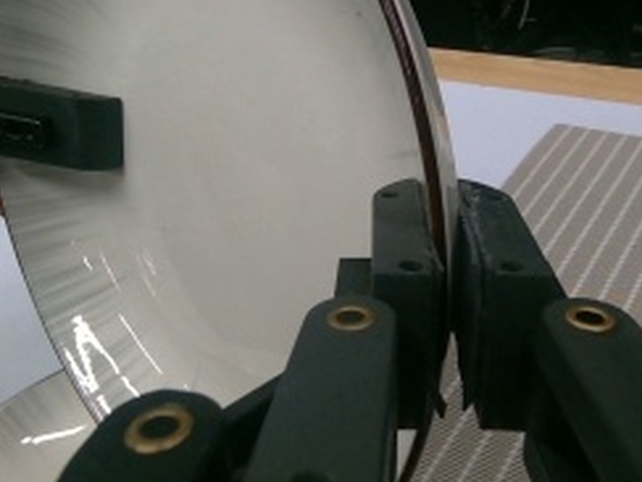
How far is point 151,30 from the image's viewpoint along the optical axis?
173 mm

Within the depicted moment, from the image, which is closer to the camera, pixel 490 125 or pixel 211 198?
pixel 211 198

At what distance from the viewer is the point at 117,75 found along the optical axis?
185 mm

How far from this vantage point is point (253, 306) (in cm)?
17.2

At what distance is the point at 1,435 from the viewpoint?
8.77 inches

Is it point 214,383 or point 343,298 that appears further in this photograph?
point 214,383

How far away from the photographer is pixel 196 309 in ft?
0.622

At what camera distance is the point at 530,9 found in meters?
1.746

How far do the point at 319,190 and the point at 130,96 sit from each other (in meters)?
0.081

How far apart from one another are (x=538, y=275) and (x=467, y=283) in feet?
0.040

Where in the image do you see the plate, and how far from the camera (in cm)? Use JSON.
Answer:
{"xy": [217, 138], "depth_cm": 17.0}

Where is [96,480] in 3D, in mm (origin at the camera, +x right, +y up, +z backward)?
(-19, -20, -52)

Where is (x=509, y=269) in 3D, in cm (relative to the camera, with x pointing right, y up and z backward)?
(2.6, -0.4, -7.6)

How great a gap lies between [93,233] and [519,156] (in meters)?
0.276

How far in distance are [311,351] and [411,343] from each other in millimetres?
17

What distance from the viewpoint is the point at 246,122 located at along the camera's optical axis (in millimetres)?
162

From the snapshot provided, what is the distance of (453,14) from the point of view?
160.1cm
